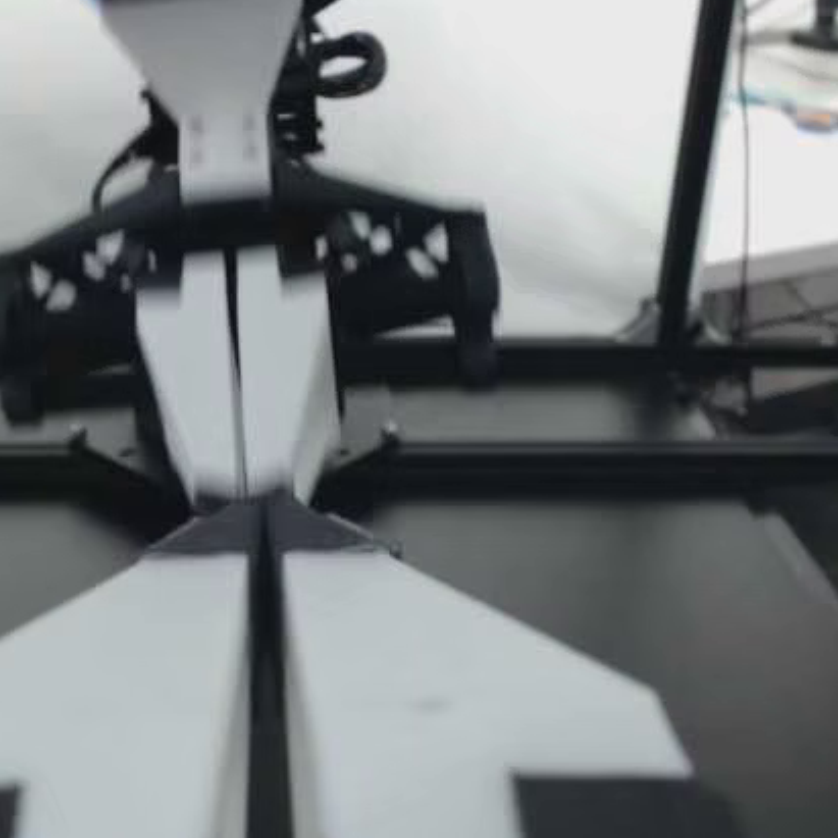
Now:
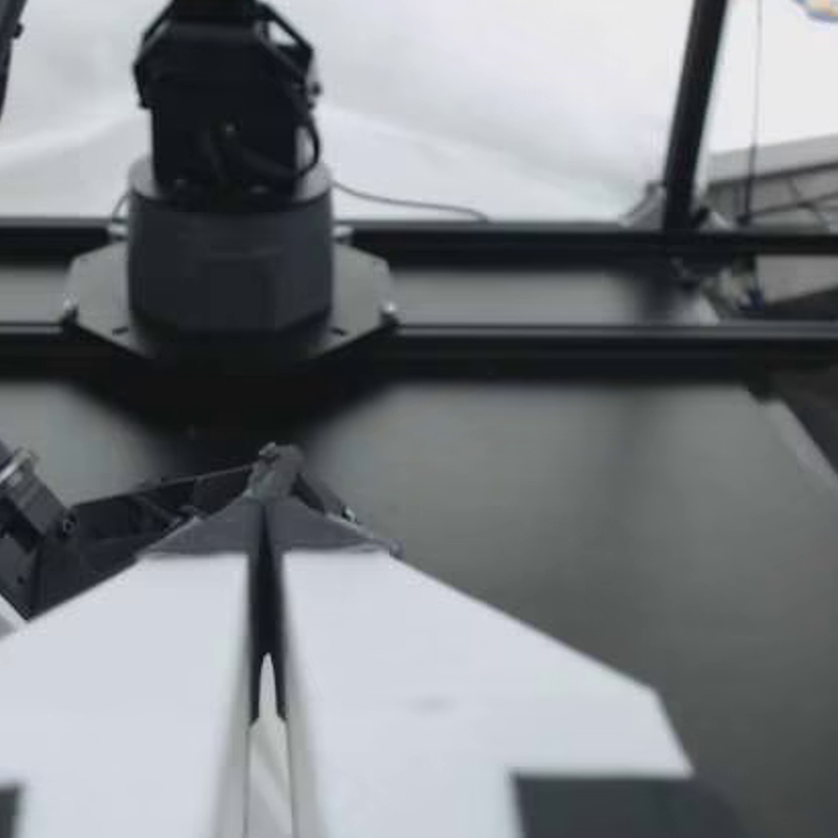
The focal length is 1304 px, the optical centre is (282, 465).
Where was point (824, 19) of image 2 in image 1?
[813, 129]
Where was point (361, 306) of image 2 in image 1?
[363, 427]
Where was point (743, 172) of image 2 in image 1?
[736, 284]
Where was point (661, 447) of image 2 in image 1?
[661, 565]
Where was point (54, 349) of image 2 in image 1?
[58, 474]
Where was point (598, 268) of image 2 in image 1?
[596, 385]
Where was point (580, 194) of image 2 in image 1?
[576, 309]
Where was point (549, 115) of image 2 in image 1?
[544, 233]
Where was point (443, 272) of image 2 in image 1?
[443, 389]
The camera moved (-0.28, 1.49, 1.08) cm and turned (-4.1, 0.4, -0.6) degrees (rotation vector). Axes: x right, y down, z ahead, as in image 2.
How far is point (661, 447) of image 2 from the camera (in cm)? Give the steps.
In image 1: (661, 565)
Lens distortion: small
Without the rotation = (661, 565) rotated by (4.1, -0.4, 0.6) degrees = (649, 475)
Shift in y = 475 - 447 = 28 px
Pixels from centre = 475 - 465 = 10 px
Depth = (focal length * move down - pixels from centre * move ahead) / shift = (1304 * 1.49 - 10 * 1.08) / 28 = (1942.96 - 10.8) / 28 = 1932.16 / 28 = 69.0 cm
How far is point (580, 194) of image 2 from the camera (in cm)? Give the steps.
In image 1: (576, 309)
Lens distortion: small
Without the rotation = (576, 309) rotated by (4.1, -0.4, 0.6) degrees = (572, 217)
Shift in y = 217 - 194 = 23 px
Pixels from centre = 217 - 465 = -248 px
Depth = (focal length * move down - pixels from centre * move ahead) / shift = (1304 * 1.49 - (-248) * 1.08) / 23 = (1942.96 - (-267.84)) / 23 = 2210.8 / 23 = 96.1 cm
